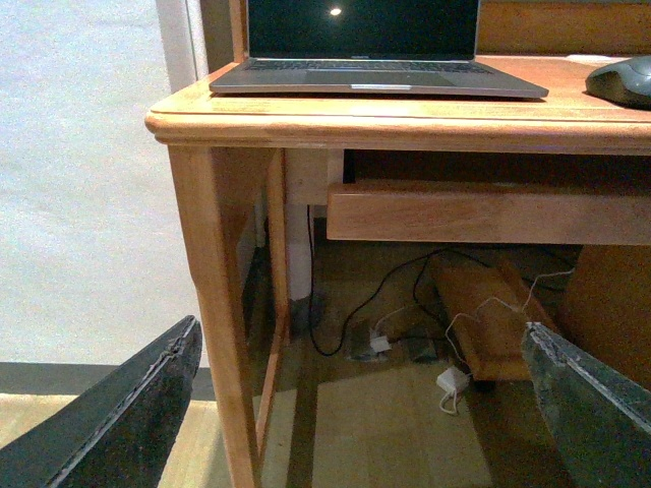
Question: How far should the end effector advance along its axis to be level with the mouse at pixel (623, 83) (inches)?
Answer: That'd be 11.3 inches.

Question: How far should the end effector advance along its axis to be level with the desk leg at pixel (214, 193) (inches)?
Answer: That'd be 9.6 inches.

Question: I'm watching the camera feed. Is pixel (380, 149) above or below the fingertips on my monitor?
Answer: Pixel (380, 149) appears above the fingertips in the image.

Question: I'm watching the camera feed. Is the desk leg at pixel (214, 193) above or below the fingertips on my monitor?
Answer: In the 2D image, the desk leg at pixel (214, 193) is above the fingertips.

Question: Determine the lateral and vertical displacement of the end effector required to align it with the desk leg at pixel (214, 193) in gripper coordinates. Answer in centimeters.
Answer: Go 10.2 centimeters to the left and 6.1 centimeters down.

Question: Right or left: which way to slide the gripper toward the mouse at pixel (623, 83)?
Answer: Right, as far as I can tell.

